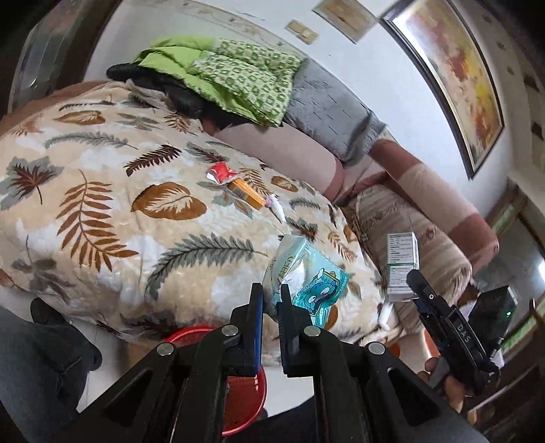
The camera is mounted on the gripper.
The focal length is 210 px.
Is it the case that the spot at pixel column 138, row 265 is closer to the camera than the teal wrapper at column 307, row 276? Return JSON.
Answer:
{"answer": false}
Is the spot at pixel column 324, row 404 at a shallower depth than the spot at pixel column 94, row 218? Return JSON.
Answer:
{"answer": true}
How far back from the lens is the bed at column 102, row 204? (Unit: centimetres) Return JSON.
Answer:
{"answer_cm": 25.3}
The spot at pixel column 254, row 216 farther than the spot at pixel column 150, row 250 by? (Unit: centimetres) Return JSON.
Answer:
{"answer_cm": 24.7}
What distance is the spot at pixel column 339, row 151 from the camera at? (Unit: centimetres) Return JSON.
Answer:
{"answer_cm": 107.7}
